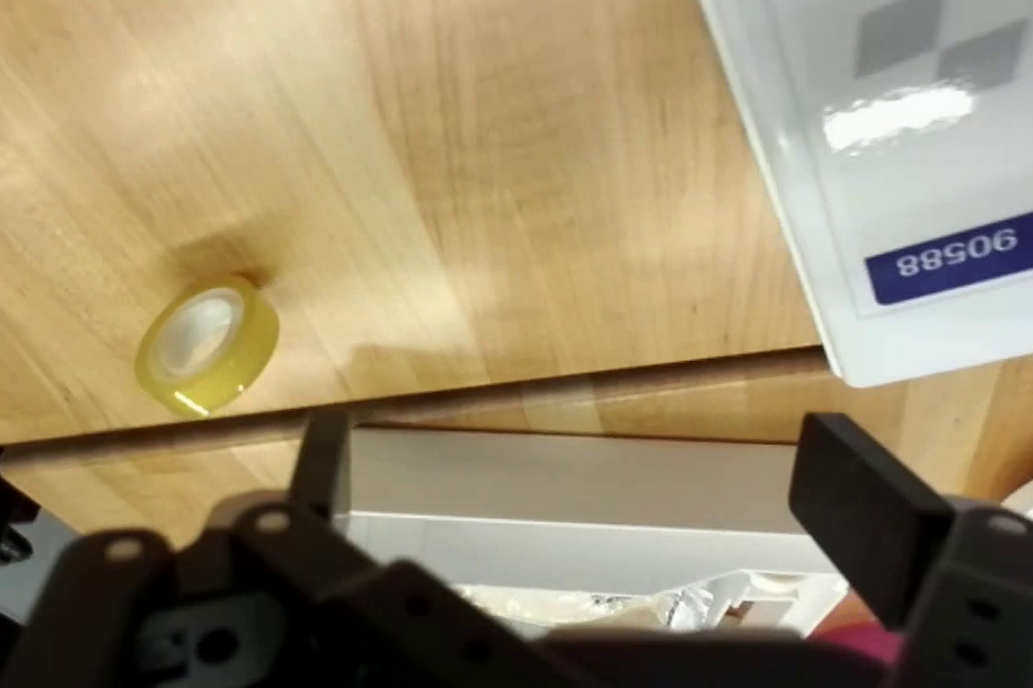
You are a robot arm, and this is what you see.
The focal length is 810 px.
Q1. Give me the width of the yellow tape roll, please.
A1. 44 millimetres

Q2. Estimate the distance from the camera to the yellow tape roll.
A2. 252 millimetres

